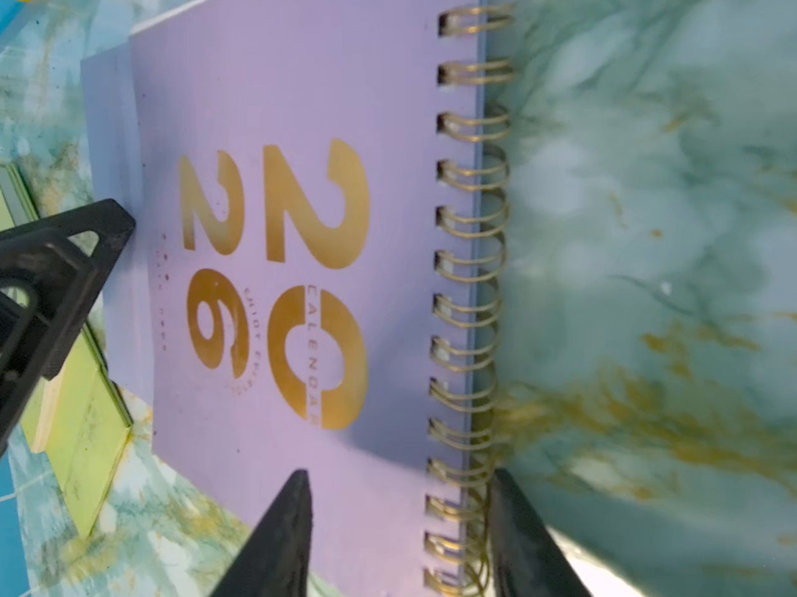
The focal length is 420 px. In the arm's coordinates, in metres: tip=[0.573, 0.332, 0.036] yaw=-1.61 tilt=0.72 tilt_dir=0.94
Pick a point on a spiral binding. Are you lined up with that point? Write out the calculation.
Spiral binding: pixel (461, 582)
Going straight down, the gripper lands at: (415, 470)
Offset right in the picture ~ 0.012 m
Offset up in the picture ~ -0.024 m
Picture right, in the arm's axes = (cos(yaw), sin(yaw)) = (cos(-1.61), sin(-1.61)) = (-0.039, -0.999)
Picture up, in the arm's axes = (-sin(yaw), cos(yaw)) = (0.999, -0.039)
Move = offset right * picture right + offset up * picture up = 0.012 * (-0.039, -0.999) + (-0.024) * (0.999, -0.039) = (-0.024, -0.011) m
Target = tip + move = (0.573, 0.332) + (-0.024, -0.011) = (0.549, 0.321) m
Distance to move = sqrt((-0.024)**2 + (-0.011)**2) = 0.026 m
Lined up (within 0.02 m)? 0.026 >= 0.02, so no
